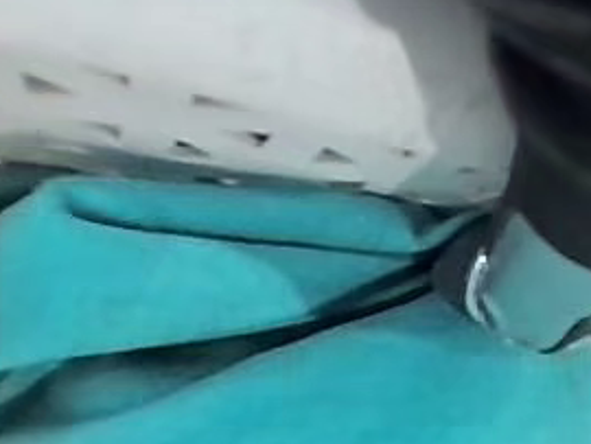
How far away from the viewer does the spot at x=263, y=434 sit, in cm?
Approximately 9.3 cm.
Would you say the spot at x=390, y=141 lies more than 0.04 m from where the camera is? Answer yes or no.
Yes
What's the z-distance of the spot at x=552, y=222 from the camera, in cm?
Looks like 7.4 cm.
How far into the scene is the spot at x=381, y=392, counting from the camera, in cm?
Its depth is about 9.4 cm.
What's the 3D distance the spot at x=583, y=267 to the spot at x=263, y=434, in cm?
That's roughly 4.9 cm.
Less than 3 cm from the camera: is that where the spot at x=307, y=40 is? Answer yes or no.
No
